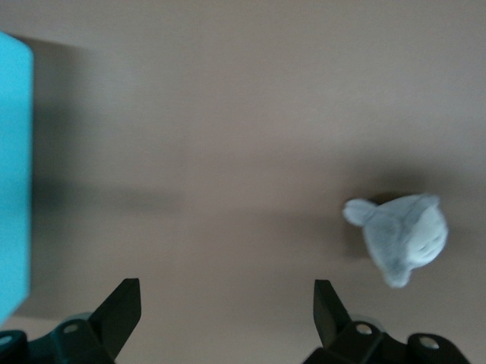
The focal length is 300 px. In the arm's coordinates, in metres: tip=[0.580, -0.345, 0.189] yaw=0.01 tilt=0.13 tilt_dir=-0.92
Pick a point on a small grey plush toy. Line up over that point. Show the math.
Small grey plush toy: pixel (405, 227)
Going straight down, the gripper lands at: (224, 206)
Gap right in the picture ~ 0.192 m
Gap up in the picture ~ -0.015 m
Picture right, in the arm's axes = (cos(yaw), sin(yaw)) = (cos(0.01), sin(0.01)) = (1.000, 0.010)
Picture up, in the arm's axes = (-sin(yaw), cos(yaw)) = (-0.010, 1.000)
Move = gap right * picture right + gap up * picture up = 0.192 * (1.000, 0.010) + (-0.015) * (-0.010, 1.000) = (0.192, -0.013) m
Target = tip + move = (0.580, -0.345) + (0.192, -0.013) = (0.772, -0.358) m
Distance to move = sqrt(0.192**2 + (-0.013)**2) = 0.192 m
Lined up to begin with (within 0.02 m)? 0.192 >= 0.02, so no
